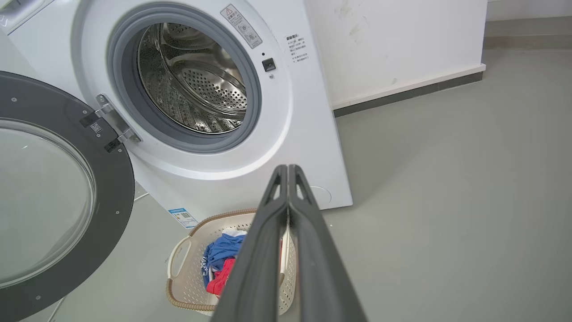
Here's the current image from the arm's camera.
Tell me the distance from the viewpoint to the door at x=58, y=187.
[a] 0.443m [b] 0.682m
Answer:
[a] 0.443m
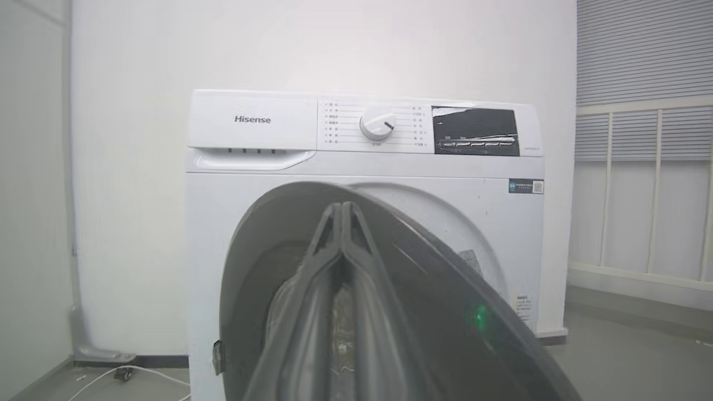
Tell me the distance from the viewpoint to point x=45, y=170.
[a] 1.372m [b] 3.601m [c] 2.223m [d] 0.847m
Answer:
[d] 0.847m
